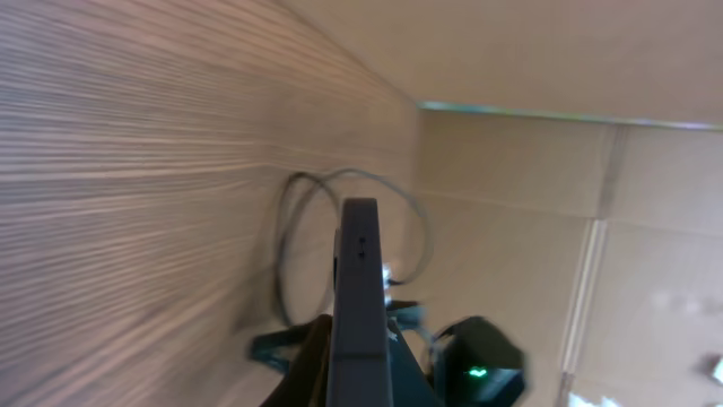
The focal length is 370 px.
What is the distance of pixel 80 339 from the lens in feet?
0.701

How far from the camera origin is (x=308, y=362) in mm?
68

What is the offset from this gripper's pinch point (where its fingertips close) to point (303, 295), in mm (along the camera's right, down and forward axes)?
(-76, 84, 379)

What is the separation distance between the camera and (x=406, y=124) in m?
0.814

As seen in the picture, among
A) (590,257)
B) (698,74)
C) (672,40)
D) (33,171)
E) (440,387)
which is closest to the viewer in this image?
(33,171)

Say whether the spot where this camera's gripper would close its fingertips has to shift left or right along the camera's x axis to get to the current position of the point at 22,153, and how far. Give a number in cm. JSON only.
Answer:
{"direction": "left", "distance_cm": 16.3}

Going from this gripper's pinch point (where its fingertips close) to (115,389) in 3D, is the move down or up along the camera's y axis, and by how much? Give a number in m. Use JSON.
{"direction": "down", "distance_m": 0.089}

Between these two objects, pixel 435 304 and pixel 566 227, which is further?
pixel 435 304

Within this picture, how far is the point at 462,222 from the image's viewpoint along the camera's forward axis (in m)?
0.929

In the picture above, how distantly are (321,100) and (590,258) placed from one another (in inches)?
28.78

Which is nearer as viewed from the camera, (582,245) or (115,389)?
(115,389)

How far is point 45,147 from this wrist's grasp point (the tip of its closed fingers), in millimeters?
192

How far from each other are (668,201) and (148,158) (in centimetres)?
94.5

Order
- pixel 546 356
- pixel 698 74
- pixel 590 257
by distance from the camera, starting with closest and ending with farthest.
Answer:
pixel 698 74
pixel 590 257
pixel 546 356

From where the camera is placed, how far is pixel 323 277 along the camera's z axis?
0.527 metres

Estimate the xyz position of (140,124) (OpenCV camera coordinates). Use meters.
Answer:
(-0.140, -0.050, 0.230)

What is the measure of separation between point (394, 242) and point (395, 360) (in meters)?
0.823

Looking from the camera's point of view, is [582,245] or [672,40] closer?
[672,40]

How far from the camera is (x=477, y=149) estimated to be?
900 mm

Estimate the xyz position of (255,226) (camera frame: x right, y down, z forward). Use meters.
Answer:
(-0.104, 0.022, 0.358)

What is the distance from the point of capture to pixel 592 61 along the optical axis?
432 millimetres

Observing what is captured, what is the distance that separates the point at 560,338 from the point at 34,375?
96.4 cm

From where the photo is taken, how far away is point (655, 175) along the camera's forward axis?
2.524 feet

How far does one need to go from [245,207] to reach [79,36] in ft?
0.586

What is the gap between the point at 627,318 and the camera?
2.670ft

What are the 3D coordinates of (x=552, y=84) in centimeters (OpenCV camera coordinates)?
(29.0, -18.2, 55.5)

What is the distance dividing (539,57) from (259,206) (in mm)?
371
